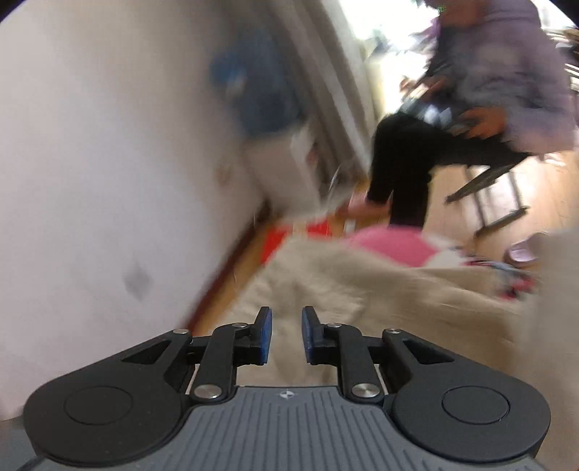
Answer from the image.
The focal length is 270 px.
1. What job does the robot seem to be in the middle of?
It seems to be reaching toward some fabric, perhaps to pick up or fold it, though the photo doesn't make the exact task certain.
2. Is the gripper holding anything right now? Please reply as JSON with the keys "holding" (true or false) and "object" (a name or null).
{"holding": false, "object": null}
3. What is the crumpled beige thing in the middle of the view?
It looks like a rumpled piece of cloth or clothing.
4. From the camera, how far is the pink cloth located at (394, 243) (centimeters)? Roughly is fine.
28
